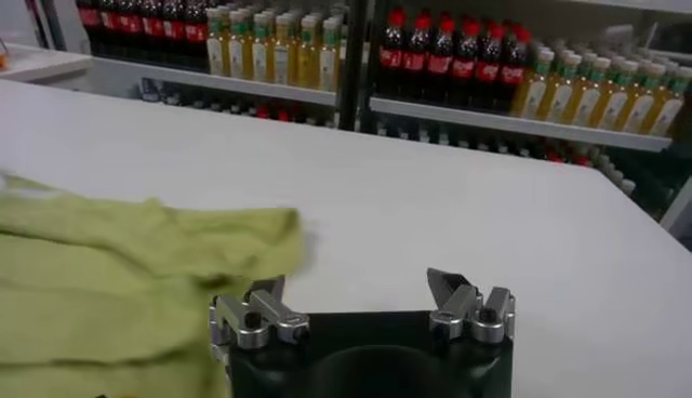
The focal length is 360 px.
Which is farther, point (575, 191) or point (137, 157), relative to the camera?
point (575, 191)

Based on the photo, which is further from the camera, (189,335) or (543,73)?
(543,73)

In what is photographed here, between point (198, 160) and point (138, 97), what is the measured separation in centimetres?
111.5

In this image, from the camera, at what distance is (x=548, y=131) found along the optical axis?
1.062 metres

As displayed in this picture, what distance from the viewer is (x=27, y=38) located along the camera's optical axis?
1011mm

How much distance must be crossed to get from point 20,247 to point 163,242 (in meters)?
0.122

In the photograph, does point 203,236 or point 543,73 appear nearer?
point 203,236

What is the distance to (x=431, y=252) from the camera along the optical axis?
15.26 inches

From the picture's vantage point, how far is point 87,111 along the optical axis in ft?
1.993

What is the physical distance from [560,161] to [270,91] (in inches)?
37.43

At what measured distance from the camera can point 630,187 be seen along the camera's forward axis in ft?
3.611

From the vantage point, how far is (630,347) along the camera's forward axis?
307 mm

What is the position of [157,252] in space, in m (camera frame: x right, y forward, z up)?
(-0.185, 0.343, -0.047)

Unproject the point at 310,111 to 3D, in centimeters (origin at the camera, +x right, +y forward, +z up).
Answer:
(-14.5, 133.5, 34.0)

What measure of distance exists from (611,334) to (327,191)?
331mm

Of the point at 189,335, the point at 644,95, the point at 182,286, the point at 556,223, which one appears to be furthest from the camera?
the point at 644,95

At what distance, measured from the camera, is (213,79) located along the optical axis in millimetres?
1149

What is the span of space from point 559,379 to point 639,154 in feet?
3.952

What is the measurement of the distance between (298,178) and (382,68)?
0.702m

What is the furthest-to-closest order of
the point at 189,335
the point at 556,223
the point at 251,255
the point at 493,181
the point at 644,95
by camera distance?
1. the point at 644,95
2. the point at 493,181
3. the point at 556,223
4. the point at 251,255
5. the point at 189,335

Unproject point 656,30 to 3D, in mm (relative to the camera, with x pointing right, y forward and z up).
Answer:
(1016, 1179, 570)

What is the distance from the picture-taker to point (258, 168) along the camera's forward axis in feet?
1.651

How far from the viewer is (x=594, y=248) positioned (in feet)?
1.405
